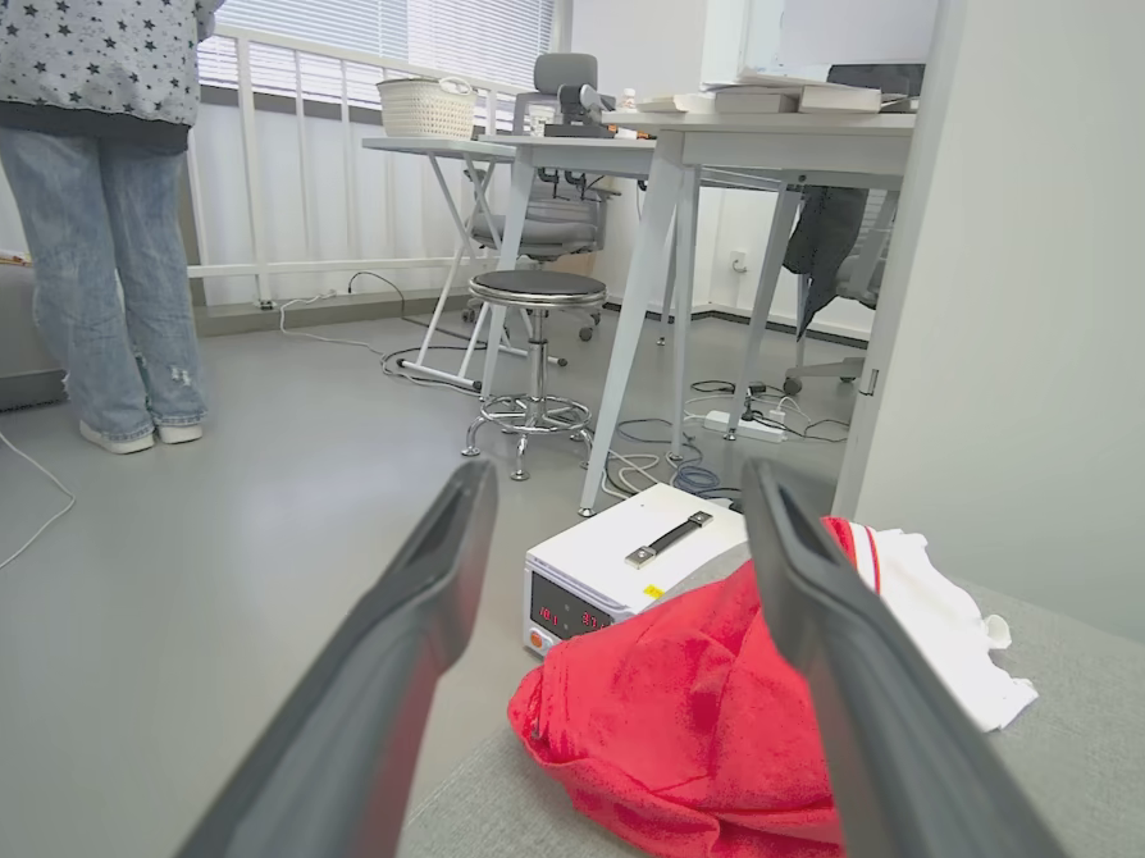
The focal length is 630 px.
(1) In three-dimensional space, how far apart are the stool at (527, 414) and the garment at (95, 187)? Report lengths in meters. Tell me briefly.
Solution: Roughly 1.01 meters.
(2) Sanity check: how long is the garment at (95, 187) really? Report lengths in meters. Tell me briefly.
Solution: 0.64 meters, roughly.
